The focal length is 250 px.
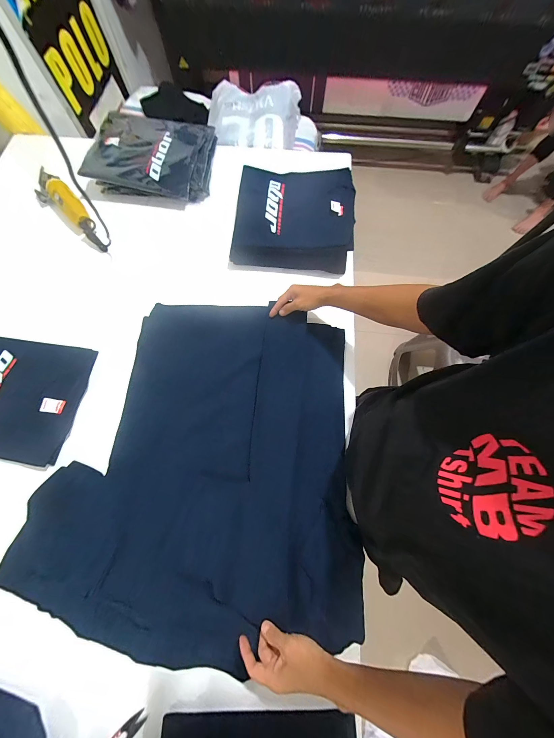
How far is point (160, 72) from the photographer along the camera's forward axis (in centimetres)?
180.9

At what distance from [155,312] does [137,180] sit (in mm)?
461

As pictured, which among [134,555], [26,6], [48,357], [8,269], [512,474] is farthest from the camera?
[26,6]

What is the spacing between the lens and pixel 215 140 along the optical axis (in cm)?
86.1

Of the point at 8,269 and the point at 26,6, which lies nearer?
the point at 8,269

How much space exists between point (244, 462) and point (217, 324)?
1.177 ft

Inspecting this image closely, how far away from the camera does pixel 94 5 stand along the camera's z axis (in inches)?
52.91

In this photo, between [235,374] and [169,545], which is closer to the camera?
[169,545]

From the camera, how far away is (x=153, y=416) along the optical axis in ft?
2.08

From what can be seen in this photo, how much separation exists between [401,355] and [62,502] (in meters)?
1.54

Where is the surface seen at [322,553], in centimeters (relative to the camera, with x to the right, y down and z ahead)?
(9.4, 38.5, 52.0)

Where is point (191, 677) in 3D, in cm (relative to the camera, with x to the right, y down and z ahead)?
(-16.1, 58.0, 46.8)

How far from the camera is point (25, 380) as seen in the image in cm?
61.7

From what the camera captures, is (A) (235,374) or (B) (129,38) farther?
(B) (129,38)

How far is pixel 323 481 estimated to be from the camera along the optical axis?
22.21 inches

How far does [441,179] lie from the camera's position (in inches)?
77.49

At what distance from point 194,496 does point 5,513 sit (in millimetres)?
396

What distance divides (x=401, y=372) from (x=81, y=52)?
2.44 metres

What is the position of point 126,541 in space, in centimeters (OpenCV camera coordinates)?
(-30.5, 35.0, 50.6)

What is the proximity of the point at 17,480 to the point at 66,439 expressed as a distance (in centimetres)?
11.9

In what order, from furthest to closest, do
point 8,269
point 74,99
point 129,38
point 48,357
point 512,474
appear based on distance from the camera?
point 129,38
point 74,99
point 8,269
point 48,357
point 512,474

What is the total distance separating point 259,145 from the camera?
0.87 metres

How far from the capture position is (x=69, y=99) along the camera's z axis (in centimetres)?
128.5
